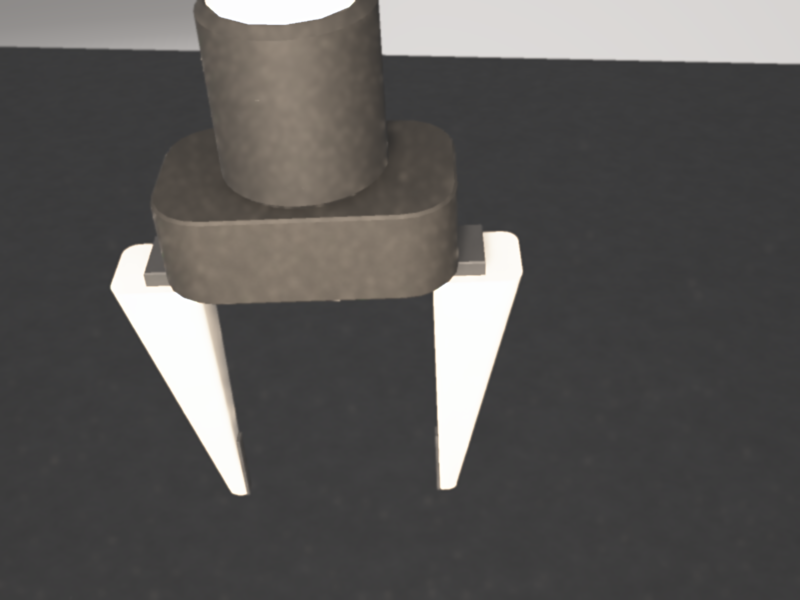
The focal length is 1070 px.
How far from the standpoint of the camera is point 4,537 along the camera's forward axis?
1.943 metres

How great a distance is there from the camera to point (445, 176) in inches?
13.30

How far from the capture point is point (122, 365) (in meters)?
2.440

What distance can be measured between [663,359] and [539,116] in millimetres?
1621

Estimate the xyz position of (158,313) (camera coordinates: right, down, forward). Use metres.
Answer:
(-0.082, 0.005, 0.367)

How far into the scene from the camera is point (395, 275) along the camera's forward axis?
1.100 feet

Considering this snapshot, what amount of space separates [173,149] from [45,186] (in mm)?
3166

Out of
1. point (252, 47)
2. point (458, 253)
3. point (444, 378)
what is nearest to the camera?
point (252, 47)

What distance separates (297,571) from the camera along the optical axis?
186.2cm

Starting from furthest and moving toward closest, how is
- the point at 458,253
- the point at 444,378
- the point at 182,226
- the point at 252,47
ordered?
the point at 444,378, the point at 458,253, the point at 182,226, the point at 252,47

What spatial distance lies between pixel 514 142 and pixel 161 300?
334.5 cm

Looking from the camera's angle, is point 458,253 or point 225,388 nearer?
point 458,253

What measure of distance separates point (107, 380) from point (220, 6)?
219.2cm

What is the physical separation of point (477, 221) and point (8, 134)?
1.750 metres

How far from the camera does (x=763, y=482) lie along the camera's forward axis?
2.060m

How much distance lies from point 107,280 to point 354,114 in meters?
2.595

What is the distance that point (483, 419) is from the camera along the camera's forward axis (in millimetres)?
2247

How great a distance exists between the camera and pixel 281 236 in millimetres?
326

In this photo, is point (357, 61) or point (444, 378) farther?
point (444, 378)

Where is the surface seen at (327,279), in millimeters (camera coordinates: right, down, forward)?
(-23, -6, 336)

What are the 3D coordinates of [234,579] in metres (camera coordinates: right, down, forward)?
(-0.285, 0.481, 1.846)

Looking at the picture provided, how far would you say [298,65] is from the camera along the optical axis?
29.5cm

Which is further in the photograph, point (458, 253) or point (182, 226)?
point (458, 253)
